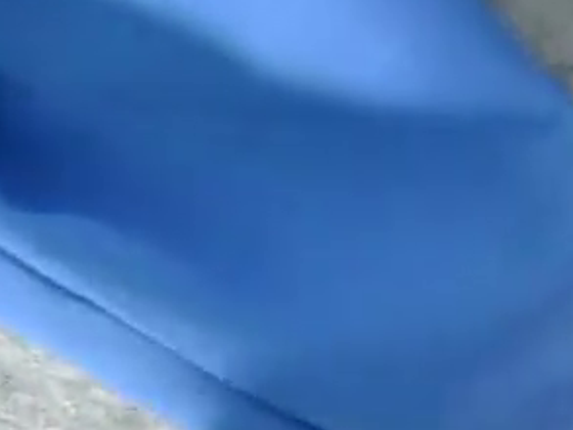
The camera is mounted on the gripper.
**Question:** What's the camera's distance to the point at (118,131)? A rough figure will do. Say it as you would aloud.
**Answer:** Thirteen centimetres.

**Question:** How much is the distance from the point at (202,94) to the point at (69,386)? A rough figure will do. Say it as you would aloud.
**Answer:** Nine centimetres.

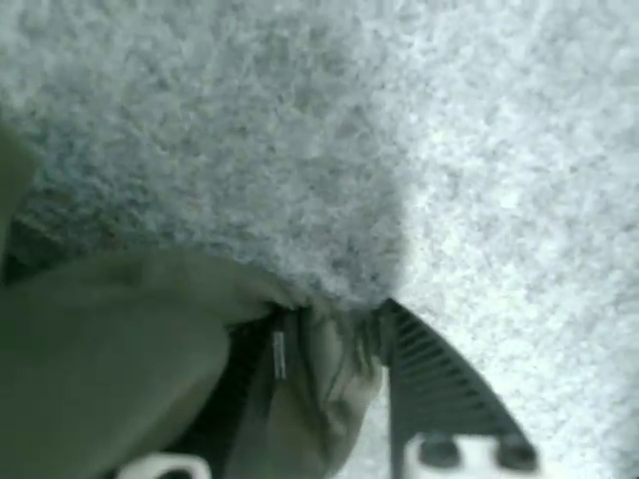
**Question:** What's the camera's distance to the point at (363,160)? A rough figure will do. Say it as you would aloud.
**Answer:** Ten centimetres.

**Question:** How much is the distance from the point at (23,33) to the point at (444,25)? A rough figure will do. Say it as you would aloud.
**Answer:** Eight centimetres.

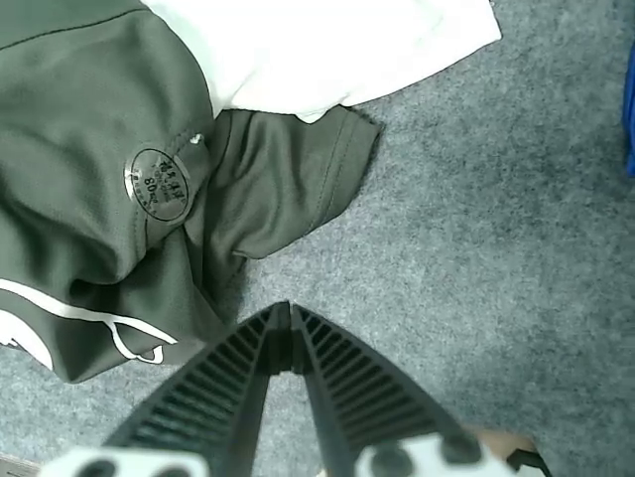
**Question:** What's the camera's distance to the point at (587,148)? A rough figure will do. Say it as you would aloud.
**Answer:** Twenty-one centimetres.

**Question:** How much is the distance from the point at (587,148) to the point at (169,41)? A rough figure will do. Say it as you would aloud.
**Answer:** Twenty centimetres.

